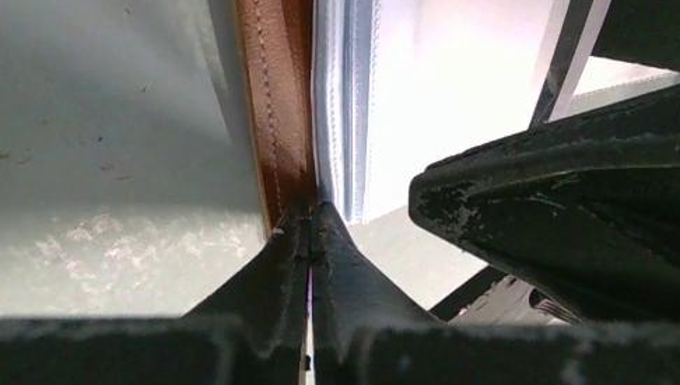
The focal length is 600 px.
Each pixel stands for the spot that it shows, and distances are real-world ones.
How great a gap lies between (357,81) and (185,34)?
3.6 cm

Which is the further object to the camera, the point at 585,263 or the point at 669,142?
the point at 585,263

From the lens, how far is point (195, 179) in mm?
125

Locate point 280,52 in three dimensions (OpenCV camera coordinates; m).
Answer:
(-0.011, -0.026, 0.111)

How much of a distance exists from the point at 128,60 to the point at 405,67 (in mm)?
56

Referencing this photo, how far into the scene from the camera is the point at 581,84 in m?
0.165

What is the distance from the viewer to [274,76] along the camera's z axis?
0.374 feet

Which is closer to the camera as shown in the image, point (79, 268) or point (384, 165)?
point (79, 268)

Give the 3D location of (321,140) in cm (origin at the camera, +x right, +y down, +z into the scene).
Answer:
(-0.4, -1.1, 12.8)

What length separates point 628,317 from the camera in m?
0.104

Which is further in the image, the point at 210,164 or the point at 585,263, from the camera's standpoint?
the point at 210,164

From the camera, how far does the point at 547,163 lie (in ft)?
0.293

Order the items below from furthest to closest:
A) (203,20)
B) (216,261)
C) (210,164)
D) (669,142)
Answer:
1. (216,261)
2. (210,164)
3. (203,20)
4. (669,142)

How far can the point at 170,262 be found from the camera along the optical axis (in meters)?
0.137

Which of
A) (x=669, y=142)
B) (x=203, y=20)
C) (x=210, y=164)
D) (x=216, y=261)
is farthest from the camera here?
(x=216, y=261)

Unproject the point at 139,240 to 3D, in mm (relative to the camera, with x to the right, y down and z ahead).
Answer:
(-42, 10, 126)

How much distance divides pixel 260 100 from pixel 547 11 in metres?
0.071

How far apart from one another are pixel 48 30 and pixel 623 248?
9.4 cm

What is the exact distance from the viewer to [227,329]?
0.120 ft

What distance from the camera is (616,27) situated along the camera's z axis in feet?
0.488

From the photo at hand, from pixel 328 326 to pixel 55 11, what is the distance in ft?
0.195

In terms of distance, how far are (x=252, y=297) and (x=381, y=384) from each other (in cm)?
5.5

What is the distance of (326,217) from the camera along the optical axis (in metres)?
0.131
